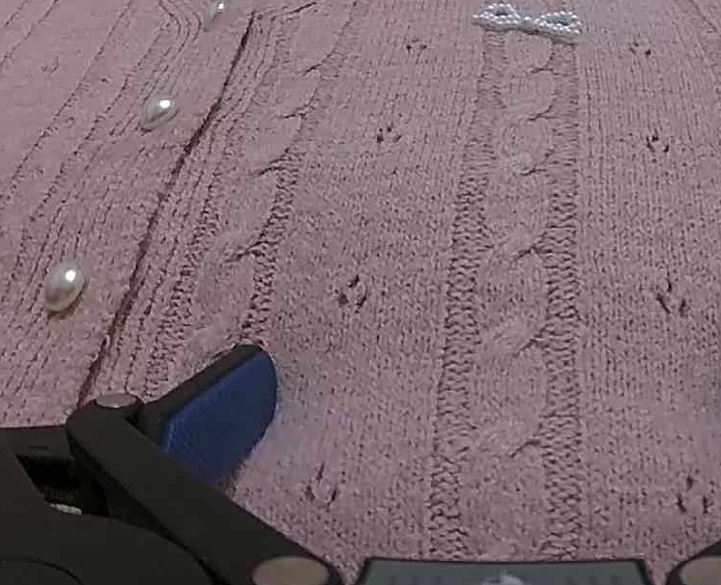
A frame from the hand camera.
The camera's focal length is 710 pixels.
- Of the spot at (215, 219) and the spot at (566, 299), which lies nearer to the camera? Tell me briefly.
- The closer one is the spot at (566, 299).
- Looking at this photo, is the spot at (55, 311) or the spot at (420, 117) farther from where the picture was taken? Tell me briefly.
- I think the spot at (420, 117).
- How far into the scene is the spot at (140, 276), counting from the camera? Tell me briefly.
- It's roughly 0.178 m from the lens.
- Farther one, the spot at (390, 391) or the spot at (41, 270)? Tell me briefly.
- The farther one is the spot at (41, 270).
